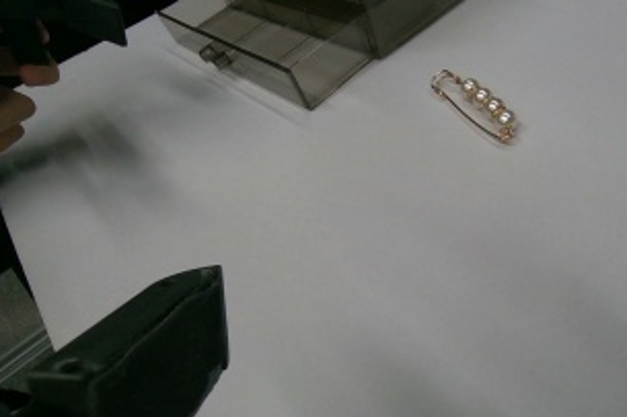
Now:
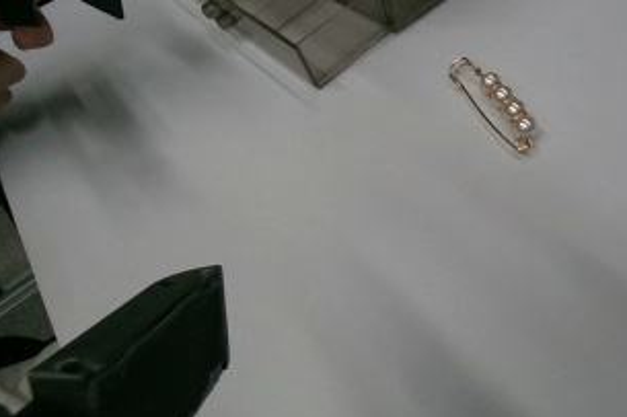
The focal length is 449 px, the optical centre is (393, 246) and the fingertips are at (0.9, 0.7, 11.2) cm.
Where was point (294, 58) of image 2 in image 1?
[287, 85]
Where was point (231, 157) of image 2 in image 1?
[229, 174]
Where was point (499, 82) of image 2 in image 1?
[478, 85]
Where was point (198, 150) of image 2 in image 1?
[198, 172]
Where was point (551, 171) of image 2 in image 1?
[536, 159]
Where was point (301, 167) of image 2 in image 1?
[296, 177]
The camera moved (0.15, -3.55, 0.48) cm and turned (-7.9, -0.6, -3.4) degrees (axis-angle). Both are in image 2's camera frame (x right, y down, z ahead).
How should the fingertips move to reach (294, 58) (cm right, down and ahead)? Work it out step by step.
Same point in image 1: (287, 85)
Lens distortion: small
Corrected for the turn = (287, 85) rotated by (7.9, 0.6, 3.4) degrees = (298, 5)
Disparity in y = 5 - 58 = -53 px
Pixels from centre = 5 - 246 = -241 px
Depth = (focal length × move down - pixels from centre × move ahead) / disparity = (449 × (-3.55) - (-241) × 0.48) / (-53) = (-1593.95 - (-115.68)) / (-53) = -1478.27 / (-53) = 27.9 cm
Right of the camera = (x - centre x) × depth / focal length = (294 - 393) × 27.9 / 449 = -6.2 cm
Down from the camera = (y - centre y) × depth / focal length = (58 - 246) × 27.9 / 449 = -11.7 cm
From the fingertips = (right, down, depth) - fingertips = (-6.2, -11.7, 27.9) - (0.9, 0.7, 11.2) = (-7.1, -12.4, 16.7) cm
Between the fingers? no
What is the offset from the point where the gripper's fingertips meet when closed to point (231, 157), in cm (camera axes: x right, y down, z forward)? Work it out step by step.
Same point in image 1: (229, 174)
Lens distortion: small
Corrected for the turn = (229, 174) rotated by (7.9, 0.6, 3.4) degrees = (235, 99)
Disparity in y = 99 - 157 = -58 px
Pixels from centre = 99 - 246 = -147 px
Depth = (focal length × move down - pixels from centre × move ahead) / disparity = (449 × (-3.55) - (-147) × 0.48) / (-58) = (-1593.95 - (-70.56)) / (-58) = -1523.39 / (-58) = 26.3 cm
Right of the camera = (x - centre x) × depth / focal length = (231 - 393) × 26.3 / 449 = -9.5 cm
Down from the camera = (y - centre y) × depth / focal length = (157 - 246) × 26.3 / 449 = -5.2 cm
From the fingertips = (right, down, depth) - fingertips = (-9.5, -5.2, 26.3) - (0.9, 0.7, 11.2) = (-10.4, -5.9, 15.1) cm
Between the fingers? no
